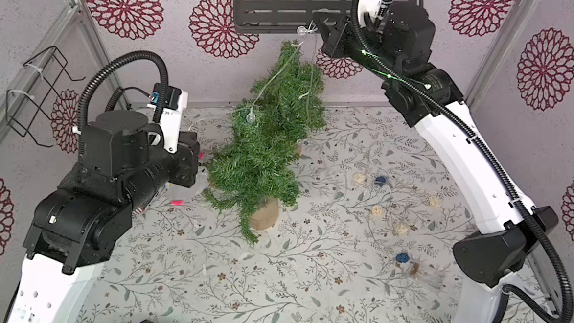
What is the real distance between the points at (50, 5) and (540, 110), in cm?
127.1
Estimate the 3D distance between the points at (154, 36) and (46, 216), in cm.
81.1
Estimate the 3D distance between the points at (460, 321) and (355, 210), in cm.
38.8
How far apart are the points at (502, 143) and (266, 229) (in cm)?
76.7
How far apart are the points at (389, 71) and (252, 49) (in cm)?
63.3
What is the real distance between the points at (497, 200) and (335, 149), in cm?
66.3
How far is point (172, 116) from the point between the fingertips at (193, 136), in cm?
11.0
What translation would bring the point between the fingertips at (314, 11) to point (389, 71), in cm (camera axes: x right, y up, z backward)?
10.6, -12.8, 10.2
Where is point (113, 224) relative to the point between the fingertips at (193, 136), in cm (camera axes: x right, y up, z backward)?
-3.1, -9.8, 22.7
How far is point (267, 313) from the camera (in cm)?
82.2
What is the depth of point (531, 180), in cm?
98.3
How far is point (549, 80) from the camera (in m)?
0.920
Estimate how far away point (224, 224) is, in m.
0.963
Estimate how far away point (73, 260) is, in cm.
36.3
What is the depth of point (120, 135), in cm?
40.1
